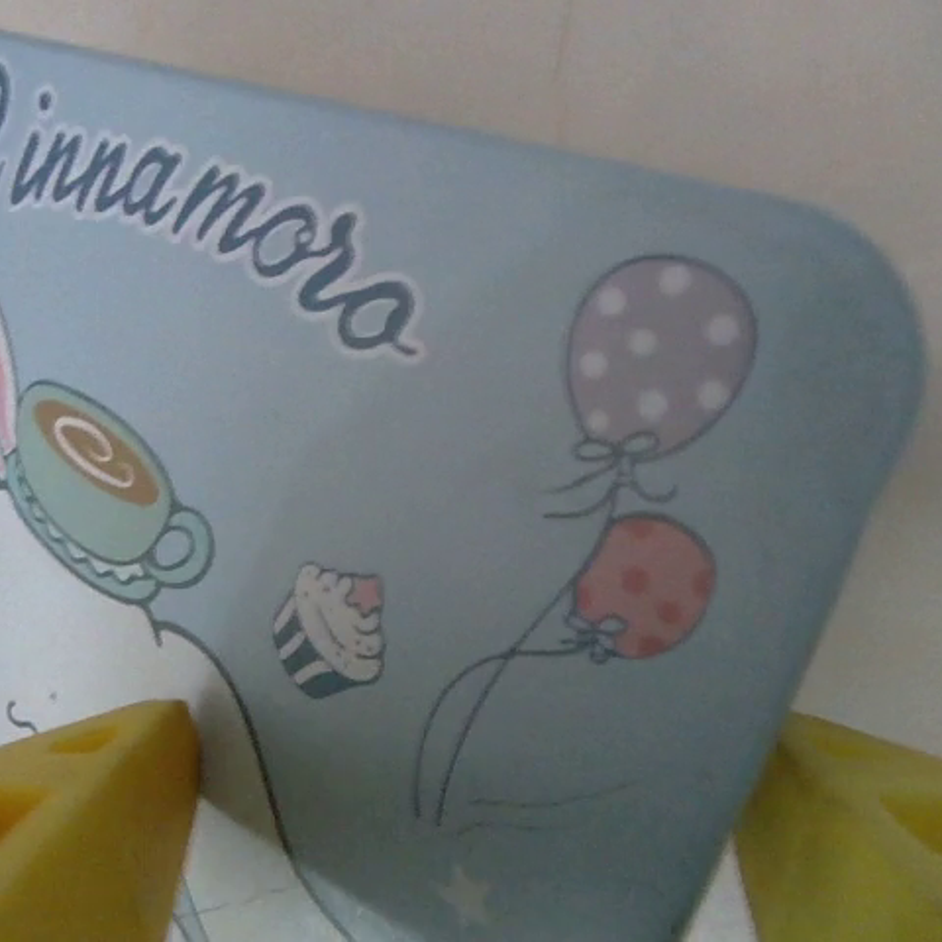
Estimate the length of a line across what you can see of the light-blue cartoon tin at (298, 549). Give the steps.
Actual size ≈ 7.8 cm
Edge pixels: (241, 817), (391, 118)
Size in pixels = √((391 − 241)² + (817 − 118)²) = 715 px
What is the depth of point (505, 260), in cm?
6.9
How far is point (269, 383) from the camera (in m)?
0.08
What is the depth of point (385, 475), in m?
0.08
